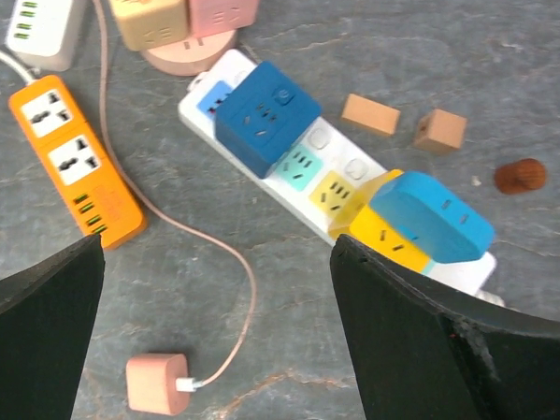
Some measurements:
If you had to point to where the tan round socket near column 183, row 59 isn't, would you point right or left of centre? Answer: right
Does nudging the white power strip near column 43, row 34 on its left side, as the camera sees it, move it closer or farther, relative to the tan round socket? Answer: closer
Nudge the pink cube near column 224, row 4 a little rightward in the picture: are the white power strip and the pink cube near column 224, row 4 then further apart or closer together? Answer: further apart
